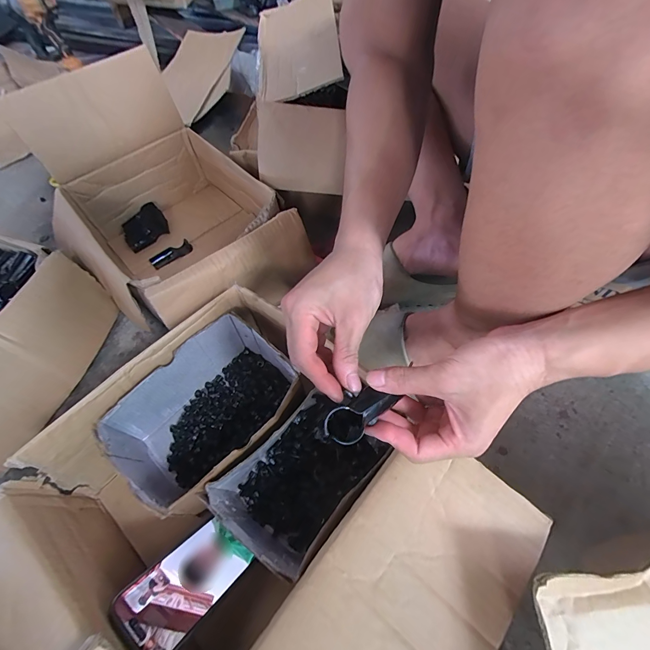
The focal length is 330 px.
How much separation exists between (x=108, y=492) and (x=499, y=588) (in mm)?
458

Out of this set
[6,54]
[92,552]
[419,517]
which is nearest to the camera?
[419,517]

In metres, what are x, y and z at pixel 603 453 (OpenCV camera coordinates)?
(0.357, 0.164, 0.427)

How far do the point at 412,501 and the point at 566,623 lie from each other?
0.116m

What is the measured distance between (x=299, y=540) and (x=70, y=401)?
0.418 metres

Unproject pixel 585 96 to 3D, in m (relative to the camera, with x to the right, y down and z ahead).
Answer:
(0.109, -0.096, 0.139)

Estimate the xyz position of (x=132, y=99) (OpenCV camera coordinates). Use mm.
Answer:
(-359, -420, 623)

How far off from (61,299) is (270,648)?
1.757 feet

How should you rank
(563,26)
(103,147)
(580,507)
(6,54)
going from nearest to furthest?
(563,26)
(580,507)
(103,147)
(6,54)

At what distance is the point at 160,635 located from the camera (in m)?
0.284

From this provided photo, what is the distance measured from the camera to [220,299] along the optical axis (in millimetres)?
442

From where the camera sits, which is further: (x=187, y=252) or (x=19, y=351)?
(x=187, y=252)

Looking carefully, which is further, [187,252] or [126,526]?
[187,252]

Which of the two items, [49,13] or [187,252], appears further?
[49,13]

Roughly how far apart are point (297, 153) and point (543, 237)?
48.2 centimetres

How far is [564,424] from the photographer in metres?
0.451

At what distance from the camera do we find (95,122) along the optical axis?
1.925 feet

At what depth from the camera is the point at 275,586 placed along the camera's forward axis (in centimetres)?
36.9

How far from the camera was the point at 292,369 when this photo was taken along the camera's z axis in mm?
400

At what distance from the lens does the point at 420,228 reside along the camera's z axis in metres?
0.485

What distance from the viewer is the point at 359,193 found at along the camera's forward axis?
1.001ft

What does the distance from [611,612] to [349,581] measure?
0.586ft

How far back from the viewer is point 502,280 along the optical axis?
24.3 centimetres
